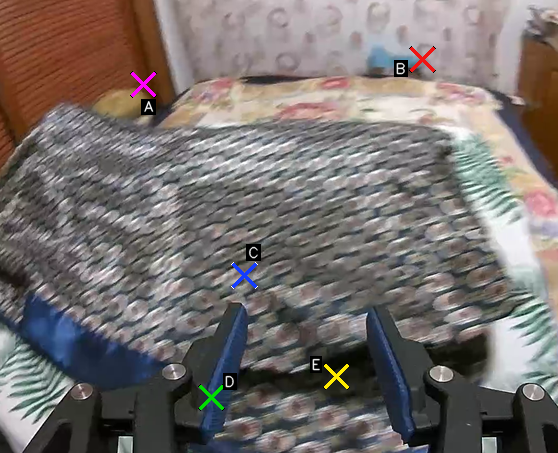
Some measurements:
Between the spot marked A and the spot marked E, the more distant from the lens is the spot marked A.
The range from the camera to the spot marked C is 0.218 m.
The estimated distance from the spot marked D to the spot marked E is 0.103 m.
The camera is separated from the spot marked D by 0.073 m.
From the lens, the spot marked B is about 1.669 m away.
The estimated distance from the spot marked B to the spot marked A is 1.607 m.
